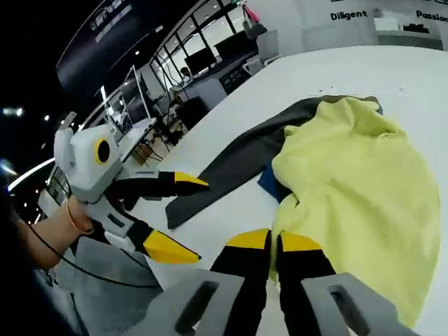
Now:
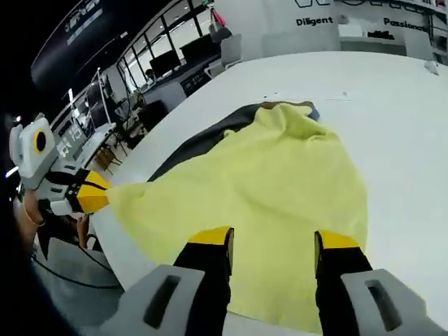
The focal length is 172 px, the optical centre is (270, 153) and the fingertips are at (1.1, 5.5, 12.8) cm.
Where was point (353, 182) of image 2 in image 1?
[427, 181]
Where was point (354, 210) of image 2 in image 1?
[430, 209]
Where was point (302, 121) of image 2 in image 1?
[373, 117]
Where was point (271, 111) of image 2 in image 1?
[335, 105]
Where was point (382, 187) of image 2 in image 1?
out of view
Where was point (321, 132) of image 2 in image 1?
[391, 129]
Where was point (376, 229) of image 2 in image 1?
out of view
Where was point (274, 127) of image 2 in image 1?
[340, 122]
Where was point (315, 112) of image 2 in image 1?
[380, 108]
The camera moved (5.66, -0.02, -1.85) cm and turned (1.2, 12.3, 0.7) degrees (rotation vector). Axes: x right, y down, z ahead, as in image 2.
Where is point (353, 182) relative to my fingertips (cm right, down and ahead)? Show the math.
Match in image 1: (427, 181)
Lens distortion: too large to triangulate
Depth ≈ 21.1 cm
Right of the camera ≈ 11.3 cm
Down from the camera ≈ 3.9 cm
Offset = (right, down, depth) - fingertips = (11.3, 3.9, 21.1) - (1.1, 5.5, 12.8) = (10.2, -1.6, 8.3) cm
Would the fingertips close on that exact spot? no
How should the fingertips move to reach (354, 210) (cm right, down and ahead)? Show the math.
Match in image 1: (430, 209)
Lens distortion: too large to triangulate
Depth ≈ 18.5 cm
Right of the camera ≈ 10.3 cm
Down from the camera ≈ 7.0 cm
Offset = (right, down, depth) - fingertips = (10.3, 7.0, 18.5) - (1.1, 5.5, 12.8) = (9.2, 1.5, 5.7) cm
Would the fingertips close on that exact spot? no
